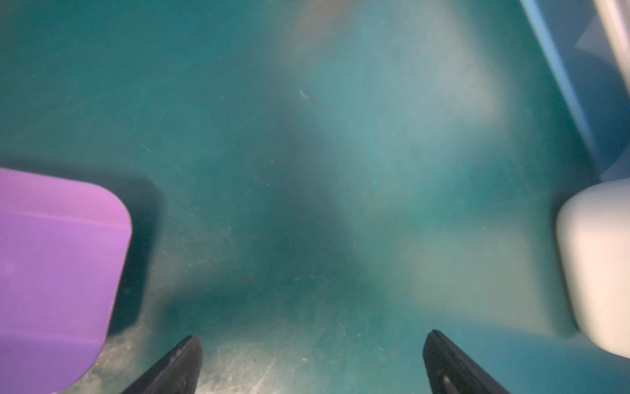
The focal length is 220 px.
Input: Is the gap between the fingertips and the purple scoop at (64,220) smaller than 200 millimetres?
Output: Yep
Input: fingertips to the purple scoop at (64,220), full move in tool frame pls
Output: Left 103 millimetres / up 44 millimetres / forward 21 millimetres
